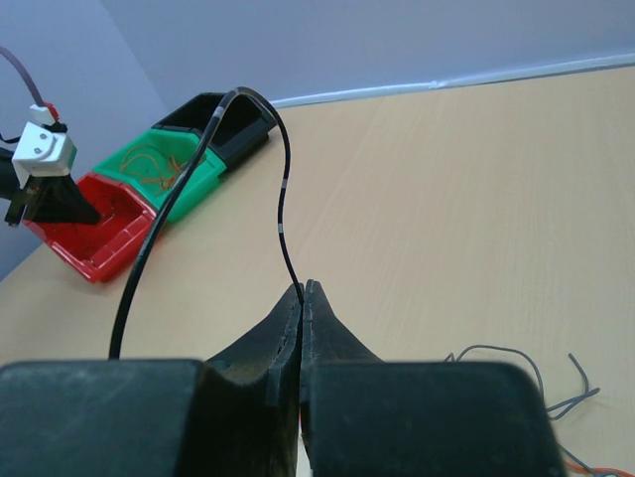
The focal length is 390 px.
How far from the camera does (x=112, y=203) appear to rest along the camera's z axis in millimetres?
616

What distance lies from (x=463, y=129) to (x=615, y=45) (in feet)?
0.752

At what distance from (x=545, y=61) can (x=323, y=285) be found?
0.462m

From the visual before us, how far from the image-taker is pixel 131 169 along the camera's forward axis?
64.2cm

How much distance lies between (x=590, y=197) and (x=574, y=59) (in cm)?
29.0

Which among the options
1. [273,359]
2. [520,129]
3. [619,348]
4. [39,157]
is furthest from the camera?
[520,129]

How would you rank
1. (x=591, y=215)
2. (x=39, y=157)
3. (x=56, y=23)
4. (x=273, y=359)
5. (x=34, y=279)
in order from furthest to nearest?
(x=56, y=23) > (x=34, y=279) > (x=39, y=157) > (x=591, y=215) > (x=273, y=359)

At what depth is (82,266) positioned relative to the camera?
47.6 centimetres

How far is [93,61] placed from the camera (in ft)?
2.528

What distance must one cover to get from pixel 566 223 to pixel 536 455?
1.245ft

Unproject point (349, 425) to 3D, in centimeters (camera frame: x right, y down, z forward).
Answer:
(0.2, 1.4, 3.1)

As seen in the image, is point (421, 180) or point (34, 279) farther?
point (34, 279)

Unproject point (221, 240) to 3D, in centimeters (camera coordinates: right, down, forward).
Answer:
(-12.4, -0.1, 49.7)

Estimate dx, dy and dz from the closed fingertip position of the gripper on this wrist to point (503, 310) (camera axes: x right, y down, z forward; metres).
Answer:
(0.150, 0.035, 0.158)

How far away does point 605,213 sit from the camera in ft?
1.116

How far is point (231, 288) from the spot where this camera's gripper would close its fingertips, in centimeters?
29.5

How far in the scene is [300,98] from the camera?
0.756 metres

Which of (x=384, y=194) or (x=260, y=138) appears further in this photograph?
(x=260, y=138)

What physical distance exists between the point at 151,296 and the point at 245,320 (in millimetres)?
148

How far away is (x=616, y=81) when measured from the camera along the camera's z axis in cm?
46.8

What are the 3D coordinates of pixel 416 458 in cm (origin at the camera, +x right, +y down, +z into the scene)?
(0.7, 1.6, 2.9)

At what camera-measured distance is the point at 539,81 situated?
1.717ft

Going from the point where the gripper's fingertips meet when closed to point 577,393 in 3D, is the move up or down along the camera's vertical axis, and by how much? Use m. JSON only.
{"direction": "down", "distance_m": 0.078}

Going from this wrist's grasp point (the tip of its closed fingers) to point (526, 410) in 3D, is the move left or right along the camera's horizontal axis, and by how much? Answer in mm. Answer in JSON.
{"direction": "right", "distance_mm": 22}

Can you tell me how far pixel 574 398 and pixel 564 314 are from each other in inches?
2.56

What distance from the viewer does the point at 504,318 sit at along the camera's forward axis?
0.302m

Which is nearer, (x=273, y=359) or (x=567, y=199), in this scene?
(x=273, y=359)
